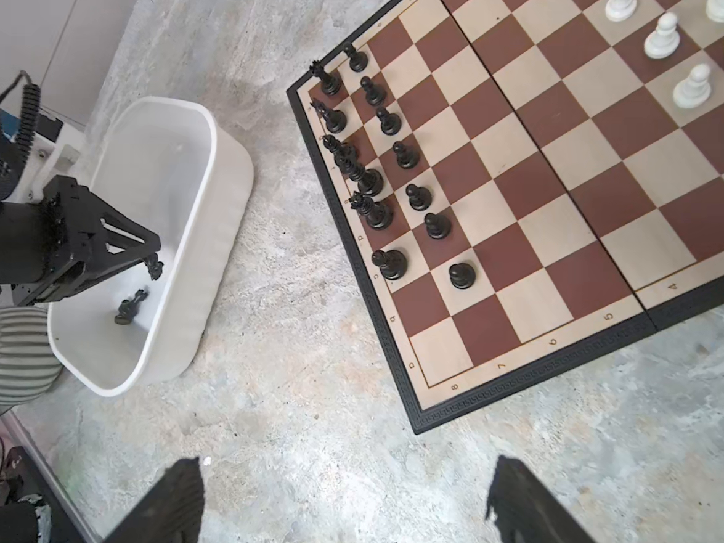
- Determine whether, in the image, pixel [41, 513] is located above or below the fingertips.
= below
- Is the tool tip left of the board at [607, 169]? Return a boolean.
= true
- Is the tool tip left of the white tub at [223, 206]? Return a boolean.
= false
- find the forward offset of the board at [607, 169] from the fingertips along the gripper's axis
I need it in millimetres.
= 171
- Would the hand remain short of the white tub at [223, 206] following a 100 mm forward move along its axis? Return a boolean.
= true
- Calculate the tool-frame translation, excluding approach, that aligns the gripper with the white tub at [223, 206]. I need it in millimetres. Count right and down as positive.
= -101, 45
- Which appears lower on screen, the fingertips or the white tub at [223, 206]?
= the fingertips
